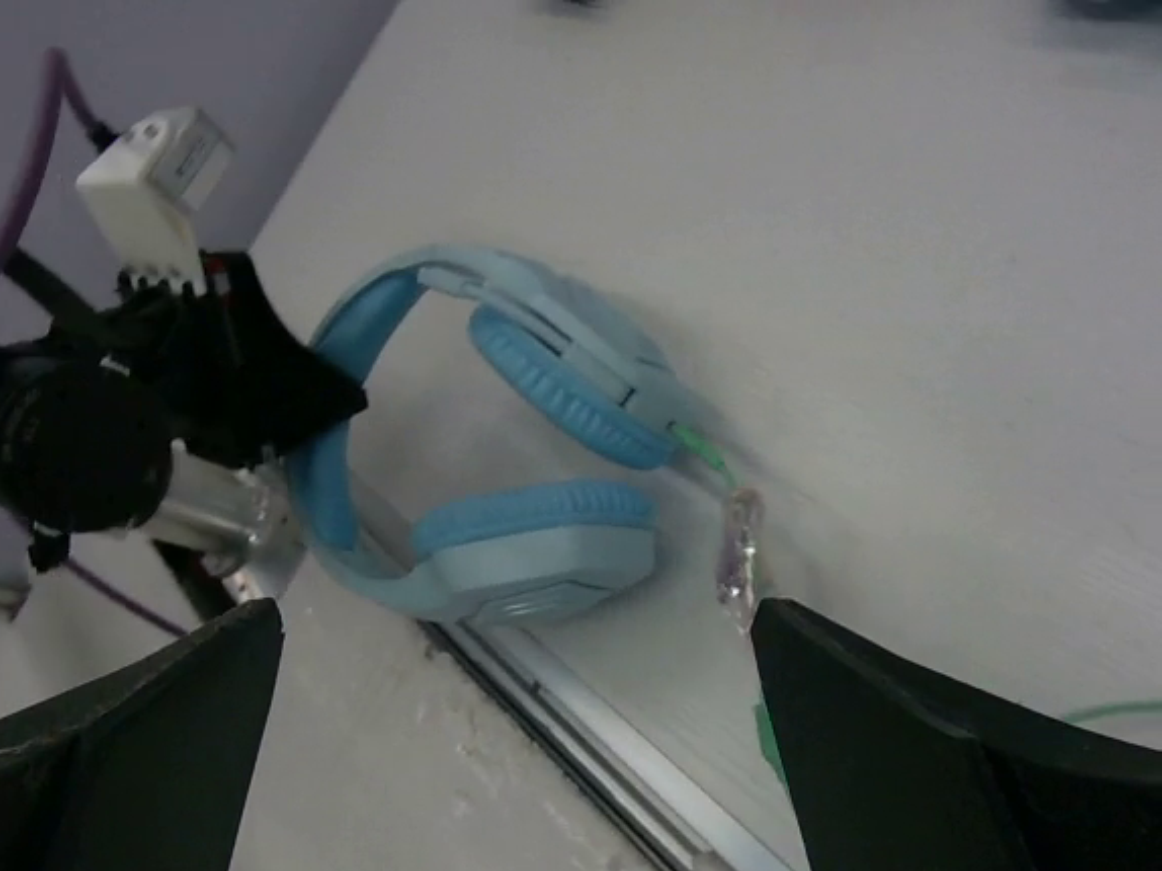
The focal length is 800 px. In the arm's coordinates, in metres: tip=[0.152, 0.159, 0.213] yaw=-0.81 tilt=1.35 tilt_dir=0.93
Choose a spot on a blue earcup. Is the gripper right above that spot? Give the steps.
Blue earcup: at (521, 359)
Where the gripper would land: (863, 749)
Gap right in the picture ≈ -0.085 m
Gap up in the picture ≈ 0.160 m
Picture right, in the arm's axes = (cos(yaw), sin(yaw)) = (cos(-0.81), sin(-0.81)) = (0.689, -0.724)
Picture up, in the arm's axes = (-sin(yaw), cos(yaw)) = (0.724, 0.689)
Move = gap right × picture right + gap up × picture up = -0.085 × (0.689, -0.724) + 0.160 × (0.724, 0.689) = (0.057, 0.172) m
Goal = tip + move = (0.152, 0.159) + (0.057, 0.172) = (0.209, 0.331) m
Distance to move = √(0.057² + 0.172²) = 0.181 m
Lined up (within 0.02 m)? 0.181 ≥ 0.02, so no
